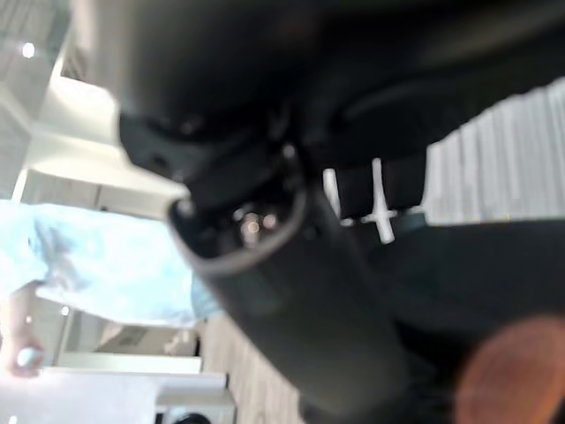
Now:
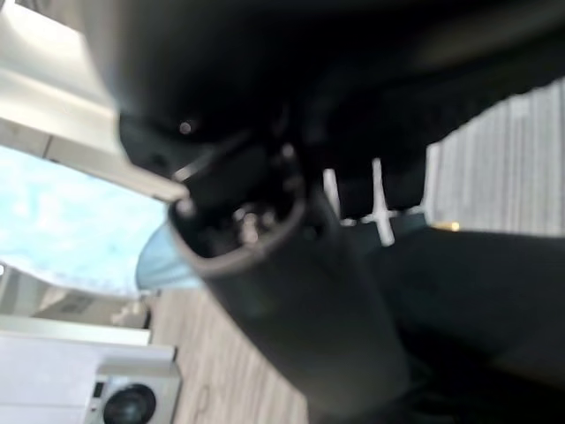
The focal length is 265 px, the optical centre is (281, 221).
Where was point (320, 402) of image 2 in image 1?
on the gripper
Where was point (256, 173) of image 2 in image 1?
on the gripper
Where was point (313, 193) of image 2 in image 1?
on the gripper
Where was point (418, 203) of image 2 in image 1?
on the gripper
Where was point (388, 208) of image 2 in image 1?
moved
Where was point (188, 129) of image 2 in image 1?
on the gripper
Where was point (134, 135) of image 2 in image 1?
on the gripper
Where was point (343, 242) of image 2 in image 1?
on the gripper
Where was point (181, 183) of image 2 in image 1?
on the gripper
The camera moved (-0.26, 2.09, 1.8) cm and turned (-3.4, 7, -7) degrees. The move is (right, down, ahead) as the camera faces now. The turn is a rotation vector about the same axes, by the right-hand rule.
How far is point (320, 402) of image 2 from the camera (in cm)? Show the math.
Match in image 1: it moves with the camera, so can't triangulate
Depth by eye ≈ 7.8 cm
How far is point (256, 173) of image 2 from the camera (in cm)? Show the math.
Match in image 1: it moves with the camera, so can't triangulate
Depth by eye ≈ 6.5 cm
